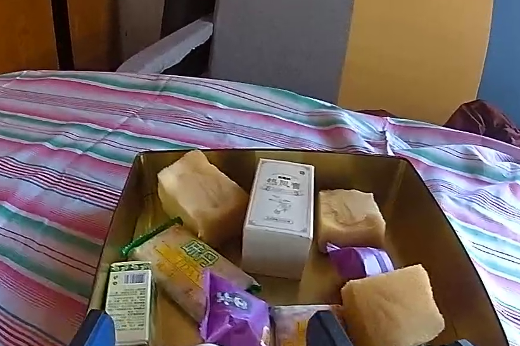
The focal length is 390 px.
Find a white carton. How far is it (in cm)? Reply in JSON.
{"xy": [277, 222], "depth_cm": 28.7}
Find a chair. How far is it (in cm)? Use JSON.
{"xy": [409, 11], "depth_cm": 79.3}
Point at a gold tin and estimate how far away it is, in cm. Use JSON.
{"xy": [426, 235], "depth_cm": 31.6}
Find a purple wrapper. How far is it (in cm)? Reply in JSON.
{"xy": [237, 317], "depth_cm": 22.9}
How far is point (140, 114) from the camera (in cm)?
52.8
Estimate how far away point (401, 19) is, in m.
0.81
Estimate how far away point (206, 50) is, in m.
1.05
